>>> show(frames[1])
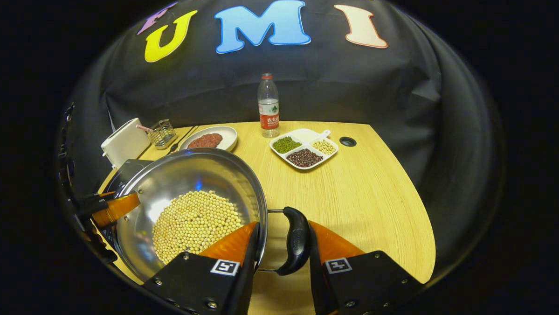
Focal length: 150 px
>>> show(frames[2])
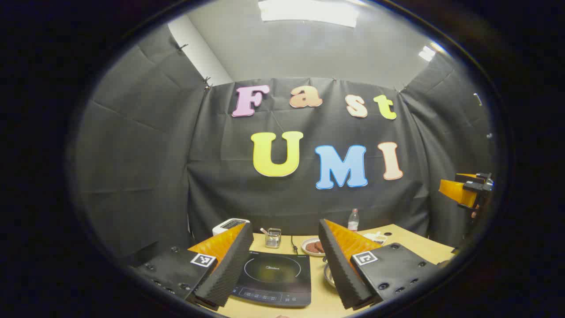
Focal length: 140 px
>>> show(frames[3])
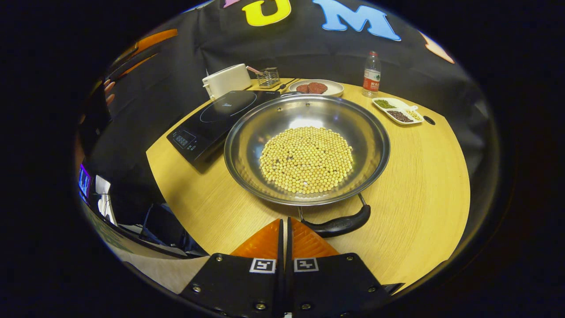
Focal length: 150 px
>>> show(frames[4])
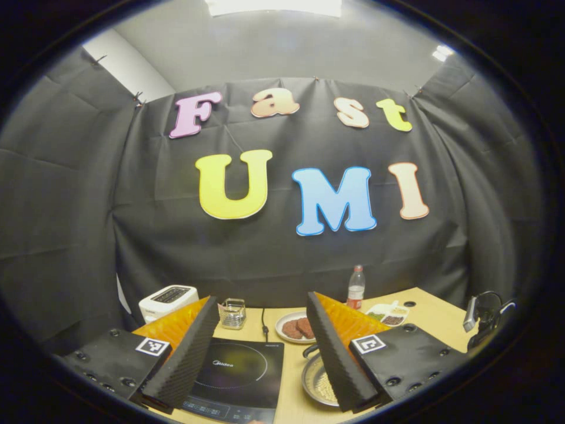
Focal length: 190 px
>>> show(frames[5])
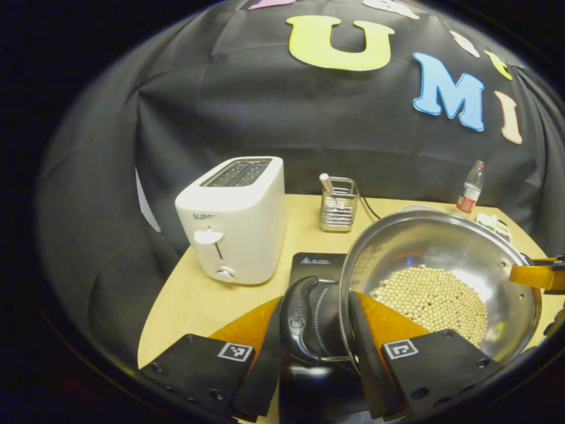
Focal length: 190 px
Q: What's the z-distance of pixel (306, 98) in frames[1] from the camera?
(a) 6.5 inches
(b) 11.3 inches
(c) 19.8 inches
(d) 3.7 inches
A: c
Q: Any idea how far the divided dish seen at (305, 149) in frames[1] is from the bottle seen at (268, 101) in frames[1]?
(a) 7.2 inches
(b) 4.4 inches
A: a
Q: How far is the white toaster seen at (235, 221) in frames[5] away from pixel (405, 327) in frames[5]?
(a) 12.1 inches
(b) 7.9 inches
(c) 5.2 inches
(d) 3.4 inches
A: b
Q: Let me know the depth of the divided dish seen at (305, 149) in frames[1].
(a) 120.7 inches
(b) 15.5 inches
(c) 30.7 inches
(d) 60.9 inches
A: b
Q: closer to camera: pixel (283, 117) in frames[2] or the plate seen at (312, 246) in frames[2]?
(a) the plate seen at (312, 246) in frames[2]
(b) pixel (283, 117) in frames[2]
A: a
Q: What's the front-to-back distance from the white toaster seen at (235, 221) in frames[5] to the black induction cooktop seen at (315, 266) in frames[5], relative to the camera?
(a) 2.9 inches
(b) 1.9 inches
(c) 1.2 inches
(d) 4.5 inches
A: b
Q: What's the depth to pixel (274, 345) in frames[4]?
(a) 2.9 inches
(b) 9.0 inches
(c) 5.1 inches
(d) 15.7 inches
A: d
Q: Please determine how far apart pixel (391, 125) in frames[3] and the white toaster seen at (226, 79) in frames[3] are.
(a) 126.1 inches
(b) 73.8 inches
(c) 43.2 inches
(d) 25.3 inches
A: d
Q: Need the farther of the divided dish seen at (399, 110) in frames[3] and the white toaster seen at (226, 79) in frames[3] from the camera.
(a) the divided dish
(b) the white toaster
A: b
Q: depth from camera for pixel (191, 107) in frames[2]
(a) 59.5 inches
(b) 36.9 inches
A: b
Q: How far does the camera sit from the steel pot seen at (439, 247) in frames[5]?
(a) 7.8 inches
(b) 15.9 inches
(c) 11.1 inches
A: a
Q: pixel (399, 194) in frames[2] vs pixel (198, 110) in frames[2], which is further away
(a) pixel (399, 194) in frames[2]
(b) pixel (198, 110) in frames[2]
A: b
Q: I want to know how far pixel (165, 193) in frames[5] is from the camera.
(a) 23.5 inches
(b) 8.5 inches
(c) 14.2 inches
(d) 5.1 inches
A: a
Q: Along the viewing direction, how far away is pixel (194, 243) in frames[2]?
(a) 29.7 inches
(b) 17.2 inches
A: a
